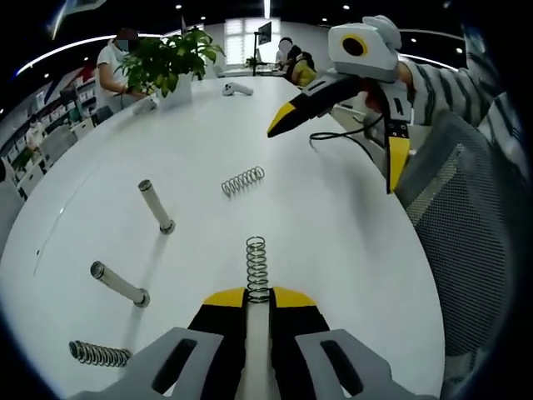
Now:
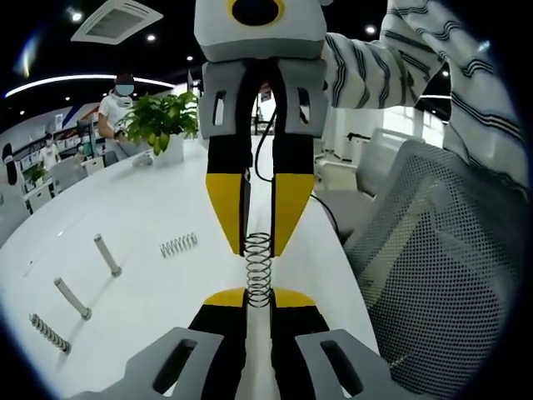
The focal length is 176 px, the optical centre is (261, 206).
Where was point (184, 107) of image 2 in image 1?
[195, 46]
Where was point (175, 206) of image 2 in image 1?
[210, 144]
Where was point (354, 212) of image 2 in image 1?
hidden
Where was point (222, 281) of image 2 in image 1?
[307, 219]
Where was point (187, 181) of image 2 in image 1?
[210, 119]
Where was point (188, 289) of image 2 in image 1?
[275, 232]
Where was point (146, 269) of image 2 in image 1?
[209, 218]
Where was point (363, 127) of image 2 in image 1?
hidden
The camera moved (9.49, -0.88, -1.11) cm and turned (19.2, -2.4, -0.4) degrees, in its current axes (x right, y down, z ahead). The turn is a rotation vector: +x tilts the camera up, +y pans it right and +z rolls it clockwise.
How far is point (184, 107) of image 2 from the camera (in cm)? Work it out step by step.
Same point in image 1: (195, 46)
Lens distortion: too large to triangulate
Depth by eye ~ 56.3 cm
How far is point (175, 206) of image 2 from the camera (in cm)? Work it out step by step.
Same point in image 1: (210, 144)
Lens distortion: too large to triangulate
Depth by eye ~ 32.2 cm
